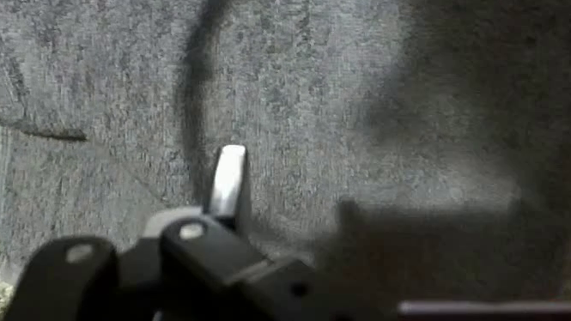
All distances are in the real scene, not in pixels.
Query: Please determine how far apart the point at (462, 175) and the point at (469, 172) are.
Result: About 5 millimetres
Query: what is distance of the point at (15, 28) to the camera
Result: About 357 millimetres
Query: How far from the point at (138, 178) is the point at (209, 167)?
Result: About 43 millimetres
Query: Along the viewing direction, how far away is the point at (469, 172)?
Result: About 399 millimetres
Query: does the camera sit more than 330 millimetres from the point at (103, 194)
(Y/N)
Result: Y
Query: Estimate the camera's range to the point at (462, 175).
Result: About 400 millimetres
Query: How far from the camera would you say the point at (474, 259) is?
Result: About 422 millimetres
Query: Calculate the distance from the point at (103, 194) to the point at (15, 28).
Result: About 125 millimetres
